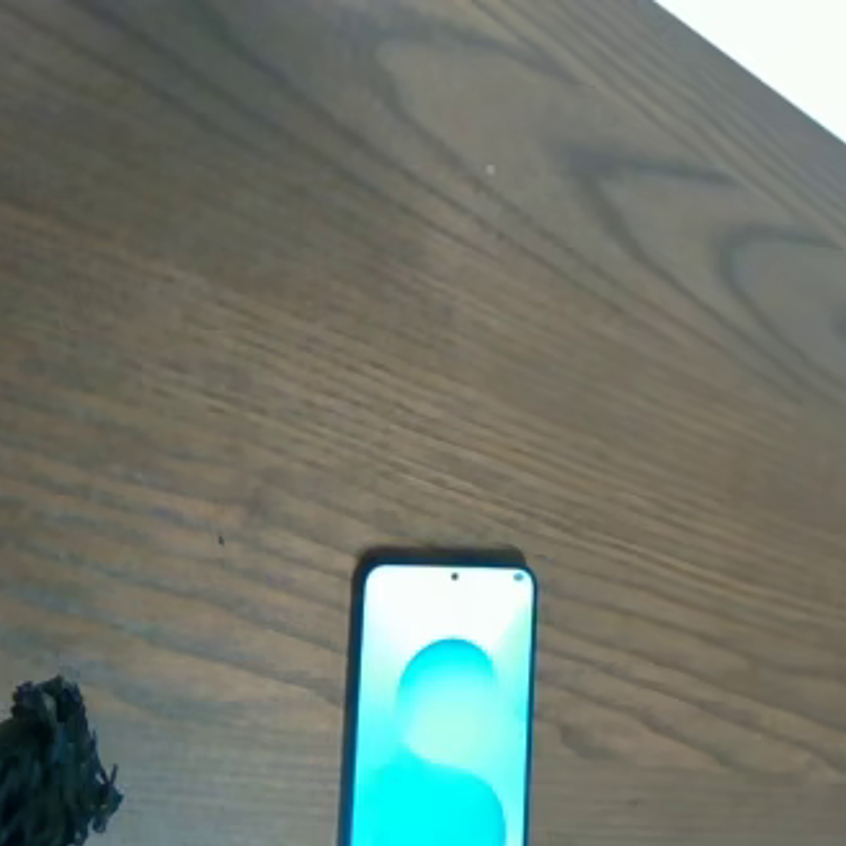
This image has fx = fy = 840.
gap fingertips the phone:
213mm.
